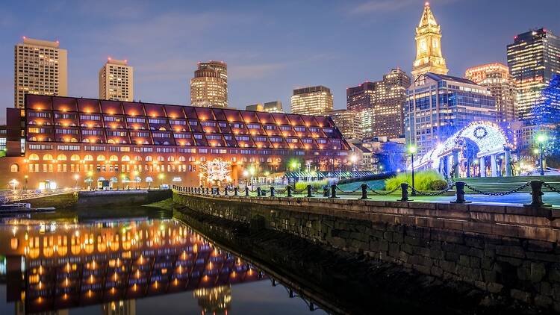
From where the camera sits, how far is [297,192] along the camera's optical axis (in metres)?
45.7

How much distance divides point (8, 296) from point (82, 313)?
4914 mm

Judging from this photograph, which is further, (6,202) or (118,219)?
(6,202)

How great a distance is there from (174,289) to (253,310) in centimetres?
554

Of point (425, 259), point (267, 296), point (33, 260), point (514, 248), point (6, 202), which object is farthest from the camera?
point (6, 202)

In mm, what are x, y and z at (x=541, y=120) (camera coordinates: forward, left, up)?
(57188, -31542, 4455)

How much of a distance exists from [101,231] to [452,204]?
40.7m

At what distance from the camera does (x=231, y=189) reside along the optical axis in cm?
6531

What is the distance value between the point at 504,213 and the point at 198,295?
14.2 metres

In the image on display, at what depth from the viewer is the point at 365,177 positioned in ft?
197

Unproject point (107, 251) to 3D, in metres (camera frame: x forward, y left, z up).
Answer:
(35.47, 12.87, -7.00)

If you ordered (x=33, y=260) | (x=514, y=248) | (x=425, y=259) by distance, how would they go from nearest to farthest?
(x=514, y=248), (x=425, y=259), (x=33, y=260)

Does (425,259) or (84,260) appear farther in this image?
(84,260)

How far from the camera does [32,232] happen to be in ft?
152

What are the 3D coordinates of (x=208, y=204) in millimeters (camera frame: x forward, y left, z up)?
(57781, 8684, -5683)

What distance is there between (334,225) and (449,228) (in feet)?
29.1

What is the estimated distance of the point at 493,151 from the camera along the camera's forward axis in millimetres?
44250

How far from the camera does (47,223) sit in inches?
2202

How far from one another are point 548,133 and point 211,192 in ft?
162

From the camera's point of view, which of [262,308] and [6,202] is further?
[6,202]

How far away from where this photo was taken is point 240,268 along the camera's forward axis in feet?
90.5

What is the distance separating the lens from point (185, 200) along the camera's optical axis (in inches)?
2985

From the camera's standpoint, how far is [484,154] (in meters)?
45.2
